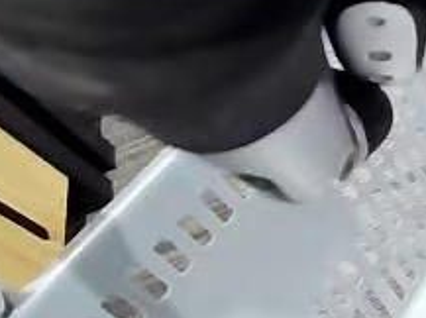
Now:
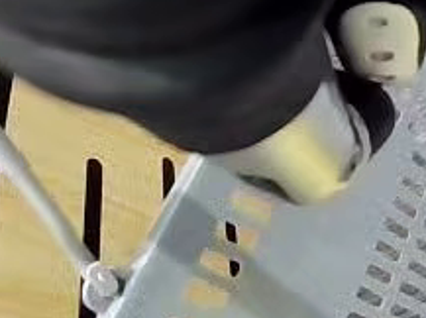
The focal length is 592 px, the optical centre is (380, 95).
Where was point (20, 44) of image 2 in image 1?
on the gripper
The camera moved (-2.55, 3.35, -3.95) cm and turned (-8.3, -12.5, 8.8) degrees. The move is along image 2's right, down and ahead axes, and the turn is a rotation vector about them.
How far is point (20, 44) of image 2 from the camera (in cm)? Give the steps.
In image 1: it moves with the camera, so can't triangulate
Estimated depth ≈ 6.4 cm
